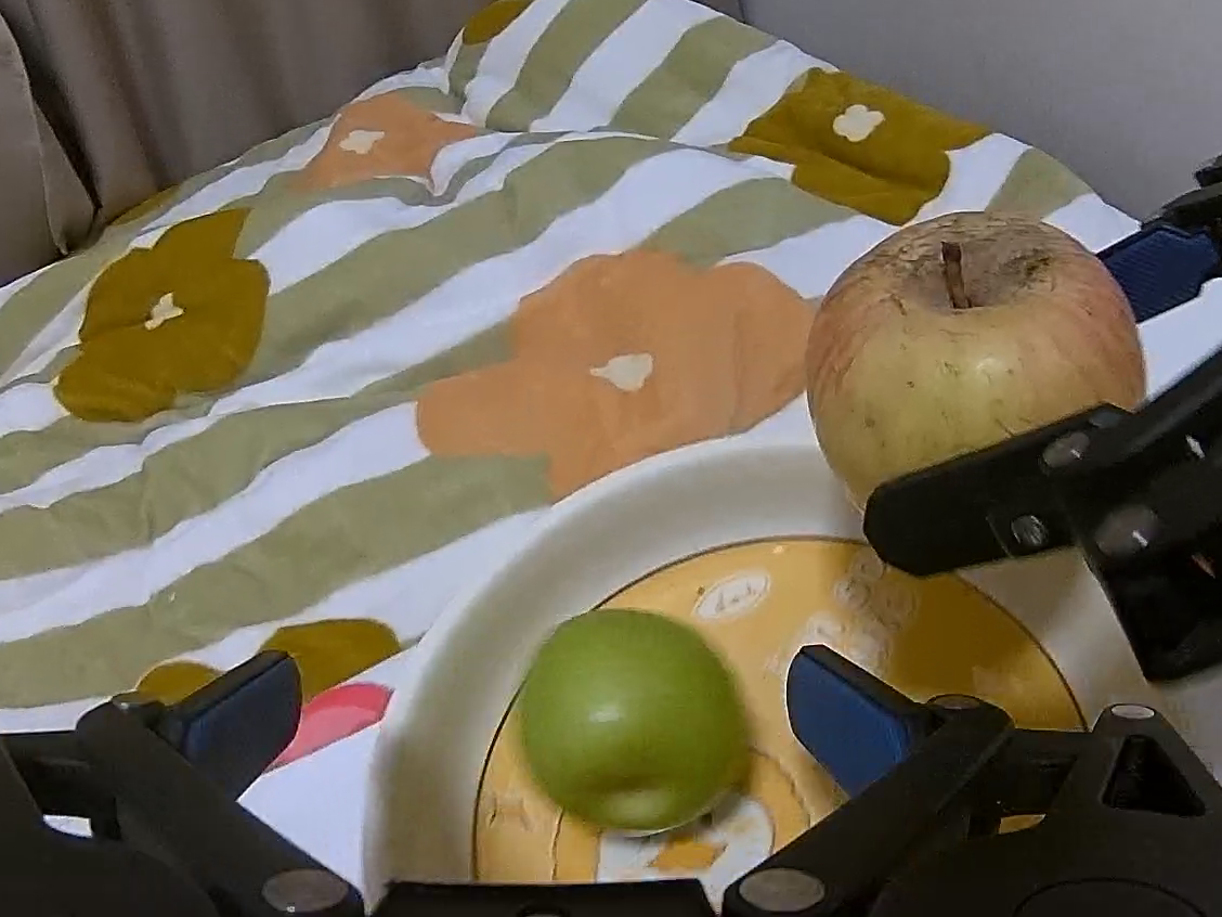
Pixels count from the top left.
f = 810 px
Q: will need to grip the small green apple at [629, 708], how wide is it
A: It's about 2.0 inches across.
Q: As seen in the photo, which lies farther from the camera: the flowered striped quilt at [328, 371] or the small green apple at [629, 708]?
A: The flowered striped quilt sits farther back.
